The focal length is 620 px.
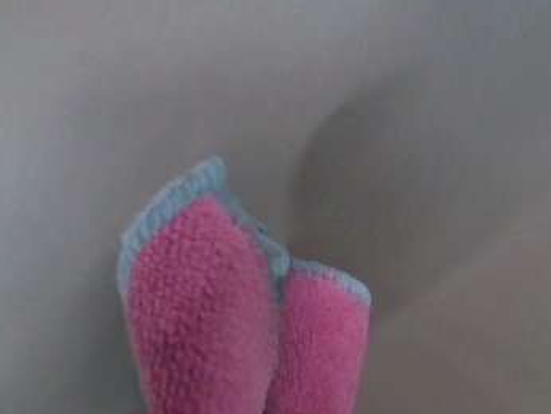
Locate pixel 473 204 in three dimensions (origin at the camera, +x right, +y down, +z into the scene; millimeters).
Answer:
(85, -1, 265)

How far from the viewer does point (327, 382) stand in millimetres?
184

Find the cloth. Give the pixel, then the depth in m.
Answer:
(212, 335), 0.120 m

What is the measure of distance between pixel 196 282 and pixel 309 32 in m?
0.150

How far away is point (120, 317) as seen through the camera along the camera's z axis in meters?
0.285

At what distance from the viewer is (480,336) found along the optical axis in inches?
11.22

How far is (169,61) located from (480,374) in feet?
0.659

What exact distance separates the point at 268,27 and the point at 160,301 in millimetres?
153

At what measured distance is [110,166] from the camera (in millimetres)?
263

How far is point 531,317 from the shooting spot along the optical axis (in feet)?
0.923

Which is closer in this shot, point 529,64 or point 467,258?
point 529,64

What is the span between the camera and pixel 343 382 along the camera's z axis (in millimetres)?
188

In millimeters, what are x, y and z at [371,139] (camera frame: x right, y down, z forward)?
(40, -28, 257)

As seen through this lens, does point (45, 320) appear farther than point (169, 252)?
Yes

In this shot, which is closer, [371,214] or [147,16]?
[147,16]

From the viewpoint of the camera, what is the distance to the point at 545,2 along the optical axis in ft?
0.782

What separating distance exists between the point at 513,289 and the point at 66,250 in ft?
0.660

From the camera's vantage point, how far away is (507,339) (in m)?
0.285
